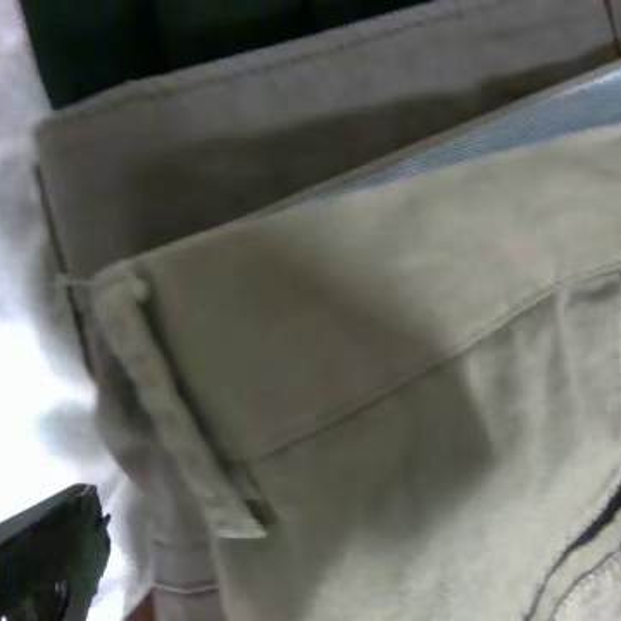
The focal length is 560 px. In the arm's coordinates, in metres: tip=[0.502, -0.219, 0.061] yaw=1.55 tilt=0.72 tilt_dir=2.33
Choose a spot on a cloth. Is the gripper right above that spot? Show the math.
Cloth: at (430, 364)
Where the gripper would land: (327, 495)
Offset right in the image: about 0.022 m
Offset up in the image: about 0.024 m
Image right, in the arm's axes = (cos(yaw), sin(yaw)) = (cos(1.55), sin(1.55)) = (0.021, 1.000)
Image up, in the arm's axes = (-sin(yaw), cos(yaw)) = (-1.000, 0.021)
Move = offset right * image right + offset up * image up = 0.022 * (0.021, 1.000) + 0.024 * (-1.000, 0.021) = (-0.024, 0.023) m
New position = tip + move = (0.502, -0.219) + (-0.024, 0.023) = (0.478, -0.196) m
Length of the move = sqrt((-0.024)^2 + 0.023^2) = 0.033 m
Lined up (within 0.02 m)? 0.033 >= 0.02, so no
